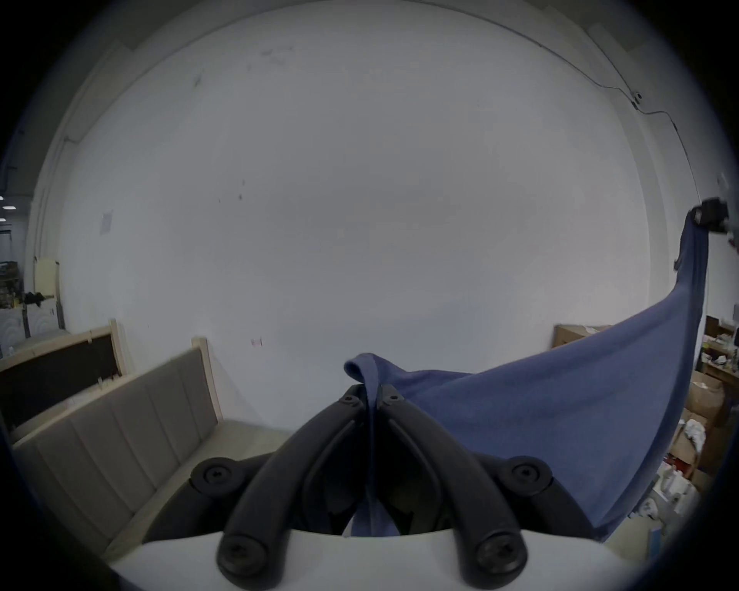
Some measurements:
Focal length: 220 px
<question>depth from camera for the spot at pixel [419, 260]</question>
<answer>About 722 mm.</answer>
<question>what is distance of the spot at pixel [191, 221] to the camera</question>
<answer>That's 696 mm.</answer>
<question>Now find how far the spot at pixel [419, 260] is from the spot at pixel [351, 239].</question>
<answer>Somewhere around 239 mm.</answer>
